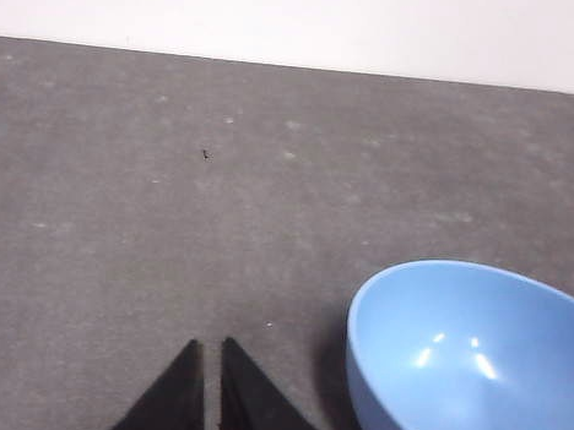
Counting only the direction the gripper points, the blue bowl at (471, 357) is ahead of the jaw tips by 145 millimetres.
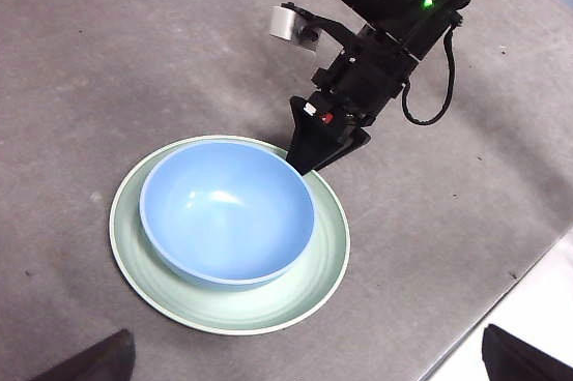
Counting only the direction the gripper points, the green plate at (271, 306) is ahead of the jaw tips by 232 millimetres.
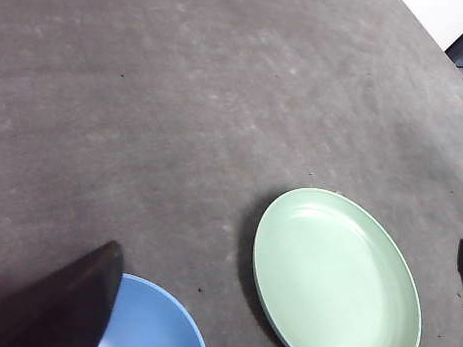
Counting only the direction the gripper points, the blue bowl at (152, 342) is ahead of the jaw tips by 148 millimetres.
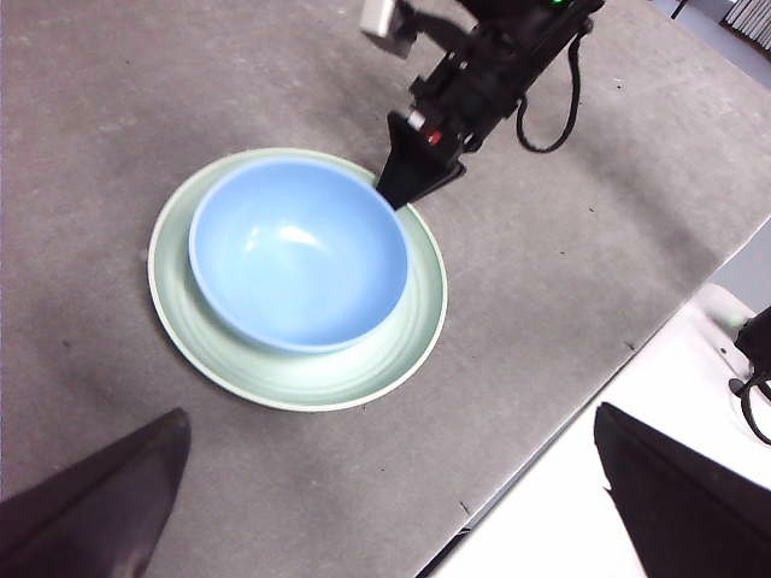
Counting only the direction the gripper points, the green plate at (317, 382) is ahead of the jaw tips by 225 millimetres.
